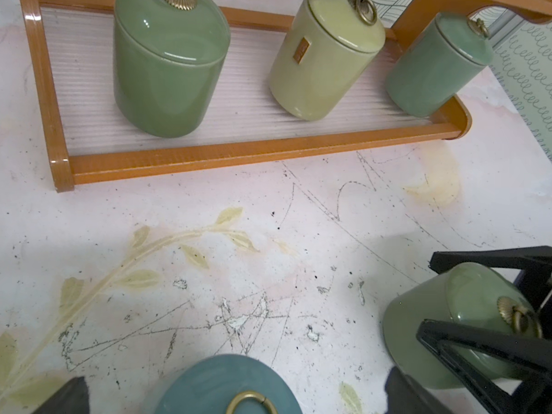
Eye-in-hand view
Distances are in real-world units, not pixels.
The straight-line distance between the spot at pixel <549, 121> and the spot at pixel <415, 330> is 65.2 cm.
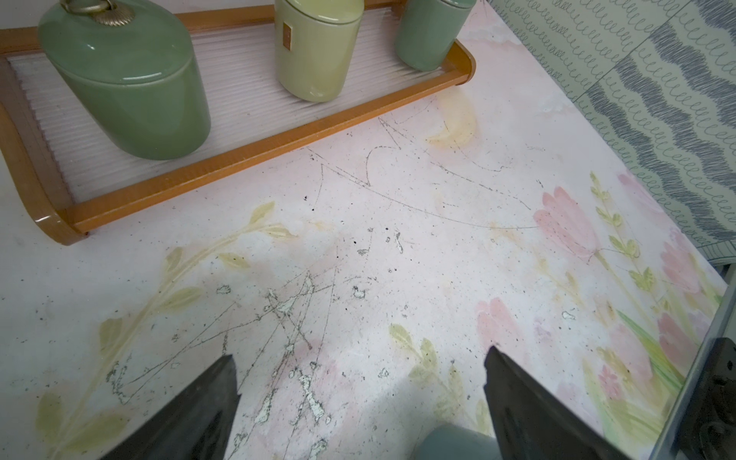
The straight-line distance between the spot at pixel <133, 269> and the spot at pixel <331, 433> is 18.6 cm.
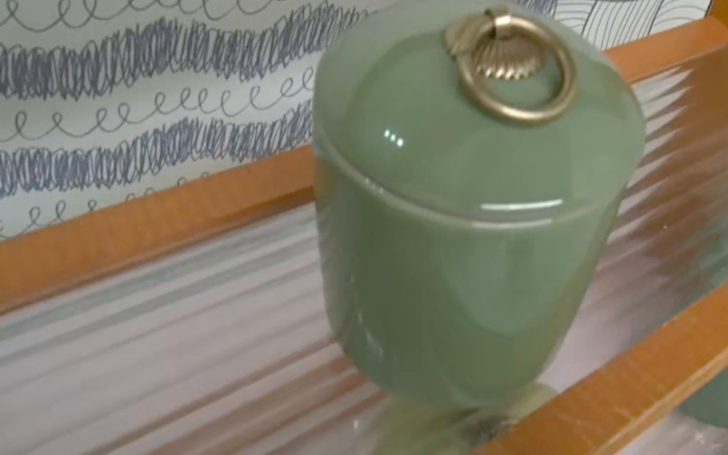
The straight-line distance between the spot at pixel <247, 171> and the spot at pixel <476, 87> is 12.4 cm.
